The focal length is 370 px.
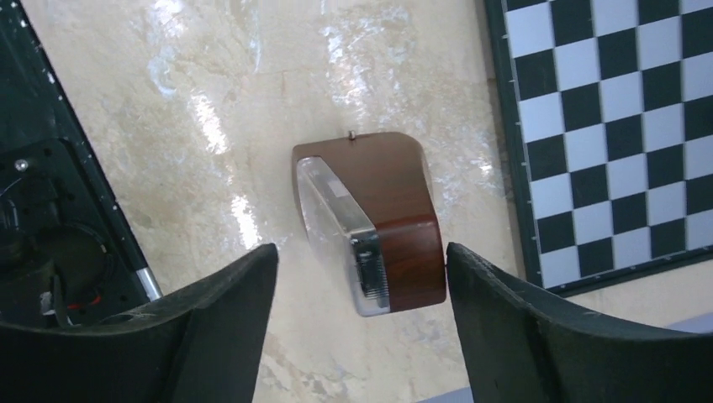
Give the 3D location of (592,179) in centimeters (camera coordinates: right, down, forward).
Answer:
(20.6, -2.5, 32.6)

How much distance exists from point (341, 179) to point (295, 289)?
0.191m

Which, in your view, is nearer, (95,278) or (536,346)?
(536,346)

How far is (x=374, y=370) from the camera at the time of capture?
1.256ft

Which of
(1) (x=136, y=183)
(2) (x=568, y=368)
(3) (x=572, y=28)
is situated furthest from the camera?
(1) (x=136, y=183)

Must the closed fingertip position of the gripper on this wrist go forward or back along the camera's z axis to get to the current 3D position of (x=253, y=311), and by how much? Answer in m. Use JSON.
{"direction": "back", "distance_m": 0.030}

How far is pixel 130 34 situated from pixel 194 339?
0.314m

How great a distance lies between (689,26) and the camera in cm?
30.0

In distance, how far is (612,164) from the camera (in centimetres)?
32.4

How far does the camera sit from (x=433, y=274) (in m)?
0.142

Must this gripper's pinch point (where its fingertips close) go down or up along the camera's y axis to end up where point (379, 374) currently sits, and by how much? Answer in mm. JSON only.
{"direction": "down", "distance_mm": 151}

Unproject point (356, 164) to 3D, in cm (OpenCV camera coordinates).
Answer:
(-0.4, -2.5, 22.3)

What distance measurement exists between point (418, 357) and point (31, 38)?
0.445m

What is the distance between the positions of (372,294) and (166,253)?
0.272 meters

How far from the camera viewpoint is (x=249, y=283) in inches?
4.44

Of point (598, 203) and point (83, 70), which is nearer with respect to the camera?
point (83, 70)

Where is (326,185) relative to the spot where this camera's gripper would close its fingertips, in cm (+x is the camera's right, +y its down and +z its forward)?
(-1.8, -3.7, 4.7)

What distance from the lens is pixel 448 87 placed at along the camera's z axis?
0.320 m

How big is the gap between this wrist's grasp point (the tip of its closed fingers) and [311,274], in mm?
214

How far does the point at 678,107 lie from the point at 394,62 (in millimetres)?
252

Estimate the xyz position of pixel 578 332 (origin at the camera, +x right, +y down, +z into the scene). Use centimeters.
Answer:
(3.6, 2.1, 6.1)

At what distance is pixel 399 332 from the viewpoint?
37.4cm

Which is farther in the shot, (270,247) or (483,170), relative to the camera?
(483,170)

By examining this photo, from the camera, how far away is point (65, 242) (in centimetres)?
29.3

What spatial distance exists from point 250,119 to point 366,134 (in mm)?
101

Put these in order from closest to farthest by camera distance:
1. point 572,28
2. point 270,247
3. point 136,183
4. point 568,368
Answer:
point 568,368
point 270,247
point 572,28
point 136,183

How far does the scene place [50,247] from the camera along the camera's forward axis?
0.279 meters
